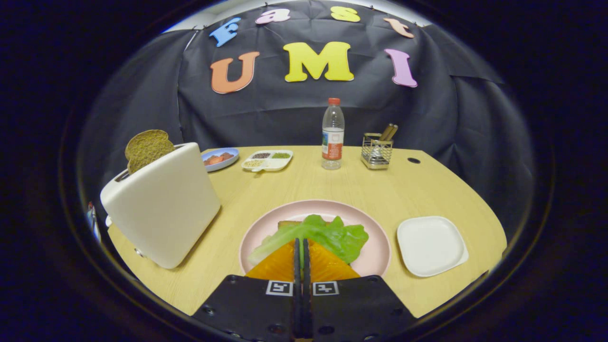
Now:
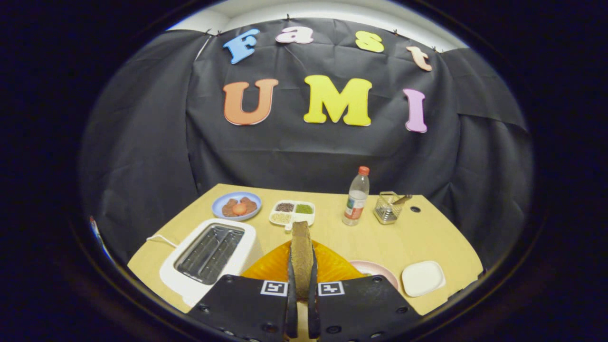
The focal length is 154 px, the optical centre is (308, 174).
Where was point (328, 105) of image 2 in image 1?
[308, 65]
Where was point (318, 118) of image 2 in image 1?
[299, 77]
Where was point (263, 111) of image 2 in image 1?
[246, 78]
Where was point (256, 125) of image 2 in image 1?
[241, 91]
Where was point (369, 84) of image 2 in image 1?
[348, 45]
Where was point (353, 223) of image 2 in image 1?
[334, 167]
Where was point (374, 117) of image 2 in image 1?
[356, 72]
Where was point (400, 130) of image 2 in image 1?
[387, 84]
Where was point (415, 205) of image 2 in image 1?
[413, 157]
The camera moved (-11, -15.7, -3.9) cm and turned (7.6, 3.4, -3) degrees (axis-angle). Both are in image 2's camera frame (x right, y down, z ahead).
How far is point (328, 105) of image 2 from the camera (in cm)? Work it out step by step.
Match in image 1: (308, 65)
Lens distortion: too large to triangulate
Depth ≈ 70.7 cm
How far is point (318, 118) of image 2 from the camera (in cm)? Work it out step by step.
Match in image 1: (299, 77)
Lens distortion: too large to triangulate
Depth ≈ 73.5 cm
